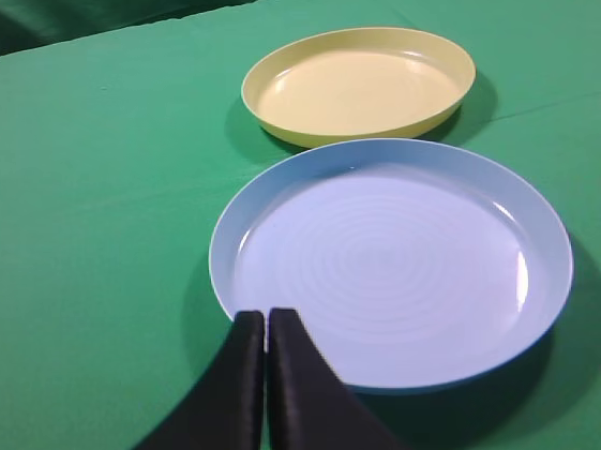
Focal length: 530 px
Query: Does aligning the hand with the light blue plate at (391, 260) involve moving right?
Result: yes
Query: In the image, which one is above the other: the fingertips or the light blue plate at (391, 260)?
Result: the light blue plate at (391, 260)
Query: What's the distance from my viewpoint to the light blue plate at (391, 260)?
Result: 315 mm
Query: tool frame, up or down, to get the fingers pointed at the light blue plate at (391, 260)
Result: down
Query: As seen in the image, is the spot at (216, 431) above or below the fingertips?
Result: below
